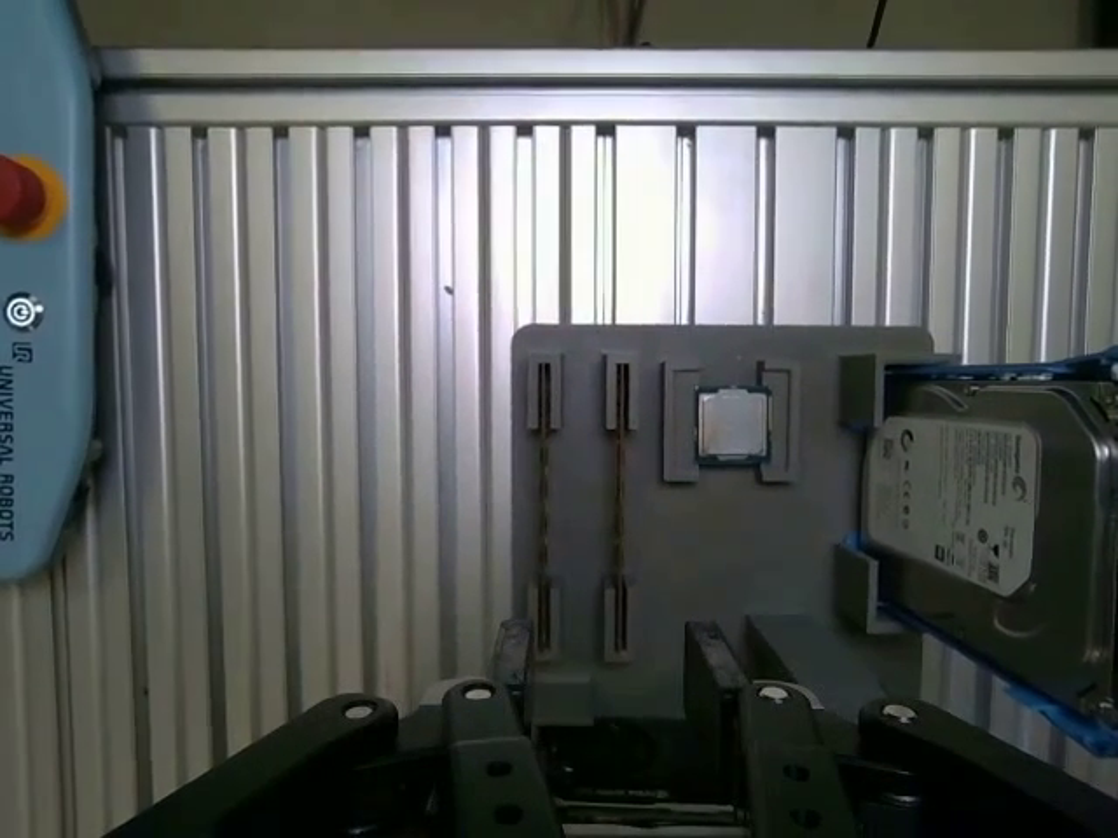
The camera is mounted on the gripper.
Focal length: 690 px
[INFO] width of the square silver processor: 3.4 cm
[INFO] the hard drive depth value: 24.0 cm
